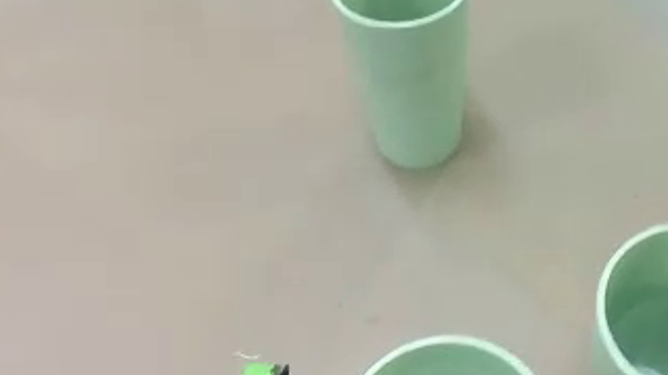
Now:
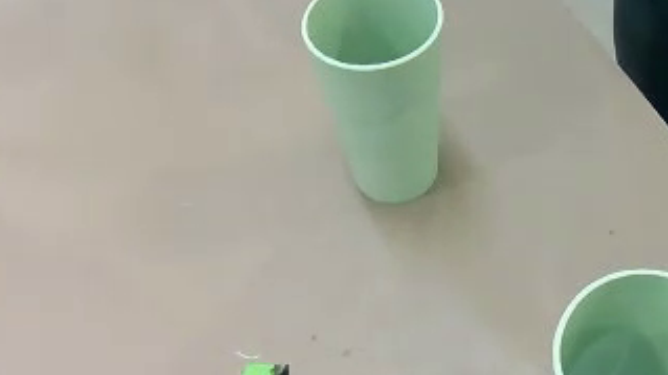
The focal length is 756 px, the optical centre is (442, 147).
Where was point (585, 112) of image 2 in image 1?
[608, 76]
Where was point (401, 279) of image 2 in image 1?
[428, 244]
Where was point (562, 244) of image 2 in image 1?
[590, 207]
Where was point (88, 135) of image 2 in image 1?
[103, 105]
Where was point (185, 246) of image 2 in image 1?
[205, 214]
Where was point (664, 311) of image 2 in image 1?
out of view
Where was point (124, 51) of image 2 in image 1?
[138, 21]
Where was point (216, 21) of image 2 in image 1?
out of view
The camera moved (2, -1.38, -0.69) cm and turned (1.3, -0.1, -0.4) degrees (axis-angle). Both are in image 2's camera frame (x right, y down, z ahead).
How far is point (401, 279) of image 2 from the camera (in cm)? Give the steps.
In image 1: (428, 244)
Lens distortion: small
Without the rotation = (428, 244) rotated by (-1.3, 0.1, 0.4) degrees = (429, 261)
Shift in x = 429 - 401 = 28 px
Pixels from centre = 429 - 442 = -13 px
Depth = (focal length · move right - pixels from centre · move ahead) / shift = (756 · 2 - (-13) · (-0.69)) / 28 = (1512 - 8.97) / 28 = 1503.03 / 28 = 53.7 cm
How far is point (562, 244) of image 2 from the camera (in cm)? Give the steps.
In image 1: (590, 207)
Lens distortion: small
Without the rotation = (590, 207) rotated by (-1.3, 0.1, 0.4) degrees = (591, 225)
Shift in x = 591 - 562 = 29 px
Pixels from centre = 591 - 442 = 149 px
Depth = (focal length · move right - pixels from centre · move ahead) / shift = (756 · 2 - 149 · (-0.69)) / 29 = (1512 - (-102.81)) / 29 = 1614.81 / 29 = 55.7 cm
